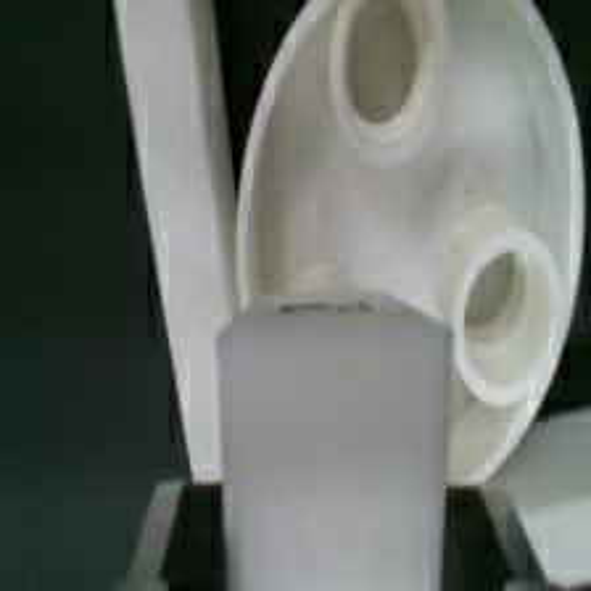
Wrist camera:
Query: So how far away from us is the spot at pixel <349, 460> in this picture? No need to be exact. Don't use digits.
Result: seven centimetres
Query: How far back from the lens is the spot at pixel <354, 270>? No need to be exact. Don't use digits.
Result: fifteen centimetres
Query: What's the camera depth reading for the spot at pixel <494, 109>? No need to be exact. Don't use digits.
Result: fourteen centimetres
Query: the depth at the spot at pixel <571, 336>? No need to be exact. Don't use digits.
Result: sixteen centimetres
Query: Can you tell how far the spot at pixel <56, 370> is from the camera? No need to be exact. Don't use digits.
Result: seventeen centimetres
